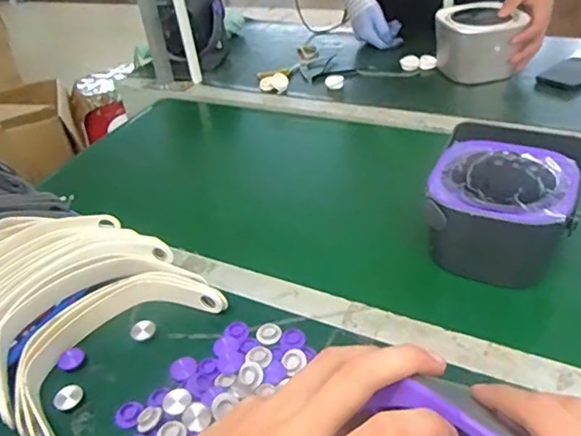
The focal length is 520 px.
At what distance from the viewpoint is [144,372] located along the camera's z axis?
512 millimetres

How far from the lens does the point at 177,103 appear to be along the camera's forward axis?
1.065 m

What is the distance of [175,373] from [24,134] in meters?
1.456

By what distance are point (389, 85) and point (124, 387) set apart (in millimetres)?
738

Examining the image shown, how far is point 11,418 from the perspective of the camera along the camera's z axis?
0.452 m

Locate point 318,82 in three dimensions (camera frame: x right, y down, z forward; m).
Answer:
(0.055, -0.264, 1.017)

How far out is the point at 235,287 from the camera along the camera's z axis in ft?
1.984

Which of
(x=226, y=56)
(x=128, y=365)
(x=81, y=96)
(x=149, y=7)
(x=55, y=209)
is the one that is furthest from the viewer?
(x=81, y=96)

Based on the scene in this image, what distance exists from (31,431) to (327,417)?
0.346 metres

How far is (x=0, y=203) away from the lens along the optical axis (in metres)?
0.644

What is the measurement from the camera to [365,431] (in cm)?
21.4

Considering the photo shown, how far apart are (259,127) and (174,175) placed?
0.191 meters

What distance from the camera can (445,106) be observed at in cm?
97.3

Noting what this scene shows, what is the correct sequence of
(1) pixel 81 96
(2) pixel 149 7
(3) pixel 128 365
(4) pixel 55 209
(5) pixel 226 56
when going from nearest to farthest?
1. (3) pixel 128 365
2. (4) pixel 55 209
3. (2) pixel 149 7
4. (5) pixel 226 56
5. (1) pixel 81 96

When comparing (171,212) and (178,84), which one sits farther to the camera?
(178,84)

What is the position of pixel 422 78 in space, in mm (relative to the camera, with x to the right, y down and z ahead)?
(250, -264, 994)

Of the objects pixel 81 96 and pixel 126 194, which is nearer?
pixel 126 194

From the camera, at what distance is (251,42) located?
1.239m

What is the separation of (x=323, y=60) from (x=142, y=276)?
68.2 centimetres

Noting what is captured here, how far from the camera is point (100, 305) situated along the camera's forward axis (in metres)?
0.558

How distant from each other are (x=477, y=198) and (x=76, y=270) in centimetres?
43.3

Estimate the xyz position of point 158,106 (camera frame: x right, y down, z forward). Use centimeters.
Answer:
(-26.7, -22.5, 105.4)

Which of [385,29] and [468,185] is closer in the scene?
[468,185]
